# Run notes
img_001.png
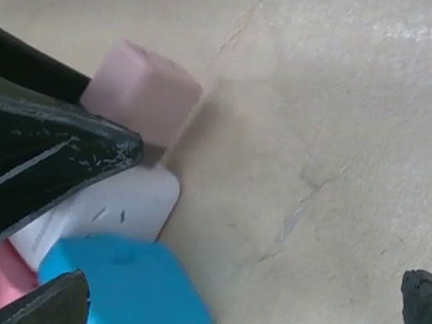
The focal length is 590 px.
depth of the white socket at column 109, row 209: 0.25 metres
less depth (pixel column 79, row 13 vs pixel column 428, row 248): pixel column 428, row 248
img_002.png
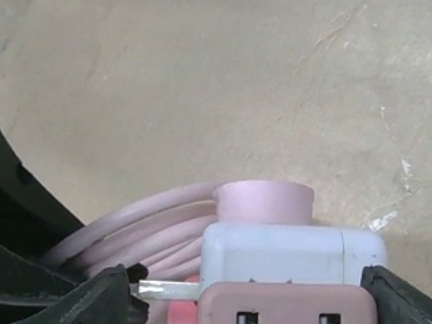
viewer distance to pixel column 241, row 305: 0.12 metres
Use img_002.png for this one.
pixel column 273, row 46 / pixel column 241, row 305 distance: 0.20 metres
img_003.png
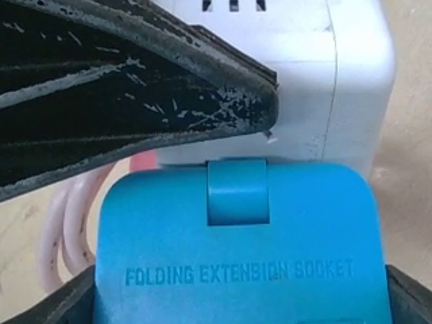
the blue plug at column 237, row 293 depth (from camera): 0.12 metres
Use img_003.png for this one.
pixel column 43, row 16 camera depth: 0.10 metres
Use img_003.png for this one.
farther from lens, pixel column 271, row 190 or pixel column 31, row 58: pixel column 271, row 190
